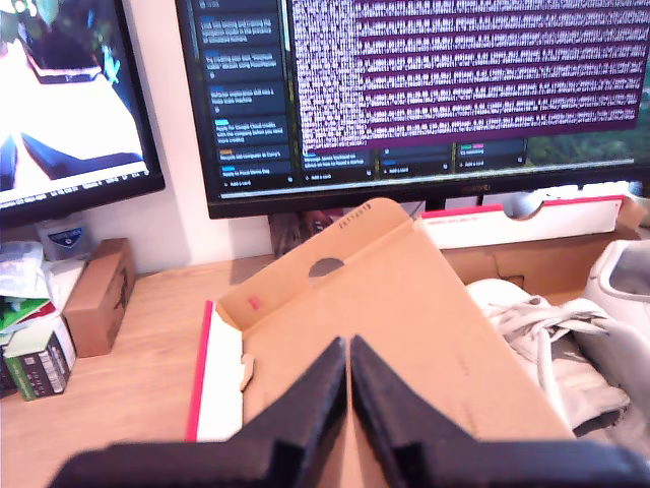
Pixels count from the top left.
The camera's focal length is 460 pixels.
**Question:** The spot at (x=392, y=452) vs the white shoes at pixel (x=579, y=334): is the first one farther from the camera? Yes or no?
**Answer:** no

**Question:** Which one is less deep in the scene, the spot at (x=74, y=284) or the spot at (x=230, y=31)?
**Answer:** the spot at (x=230, y=31)

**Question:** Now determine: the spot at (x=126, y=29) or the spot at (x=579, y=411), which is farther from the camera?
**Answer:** the spot at (x=126, y=29)

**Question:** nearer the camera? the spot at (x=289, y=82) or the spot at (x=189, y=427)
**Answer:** the spot at (x=189, y=427)

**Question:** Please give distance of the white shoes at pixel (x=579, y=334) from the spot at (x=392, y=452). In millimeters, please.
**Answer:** 320 mm

